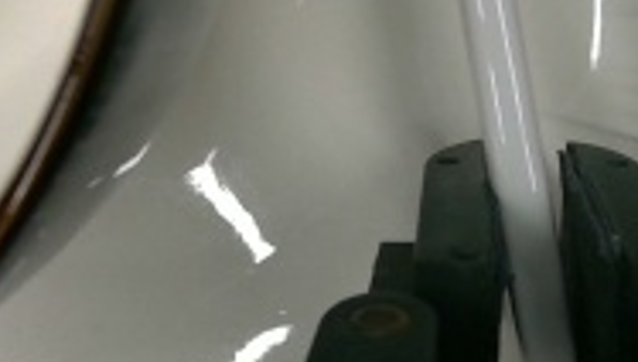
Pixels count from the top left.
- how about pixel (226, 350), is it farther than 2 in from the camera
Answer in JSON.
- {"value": true}
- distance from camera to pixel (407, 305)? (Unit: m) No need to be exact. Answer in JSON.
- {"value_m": 0.07}
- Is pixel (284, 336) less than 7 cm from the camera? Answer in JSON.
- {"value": false}
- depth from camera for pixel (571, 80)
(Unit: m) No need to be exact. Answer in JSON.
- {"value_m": 0.11}
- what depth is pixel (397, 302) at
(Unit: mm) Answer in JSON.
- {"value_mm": 71}
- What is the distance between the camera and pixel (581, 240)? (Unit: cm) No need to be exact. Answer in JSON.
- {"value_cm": 8}
